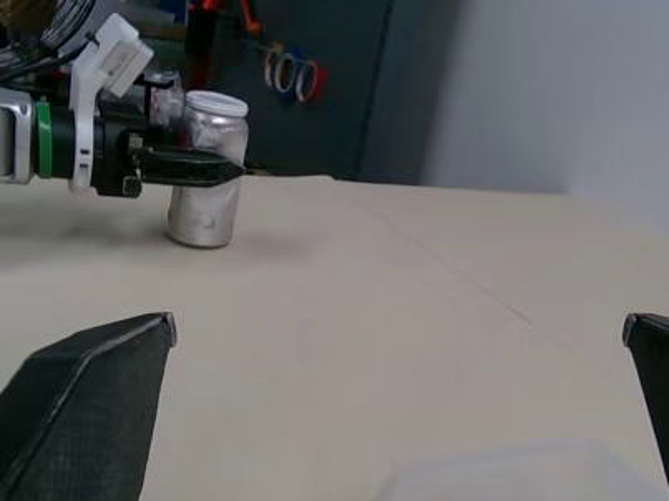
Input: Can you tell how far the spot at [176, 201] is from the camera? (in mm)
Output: About 490 millimeters
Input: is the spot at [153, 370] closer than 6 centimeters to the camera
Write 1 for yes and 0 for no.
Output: 0
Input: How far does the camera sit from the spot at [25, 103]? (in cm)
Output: About 43 centimeters
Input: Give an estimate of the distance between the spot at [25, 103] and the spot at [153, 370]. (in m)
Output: About 0.39 meters
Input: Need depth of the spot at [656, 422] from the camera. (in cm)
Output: About 9 centimeters
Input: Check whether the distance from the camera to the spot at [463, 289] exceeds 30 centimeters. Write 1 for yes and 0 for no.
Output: 1
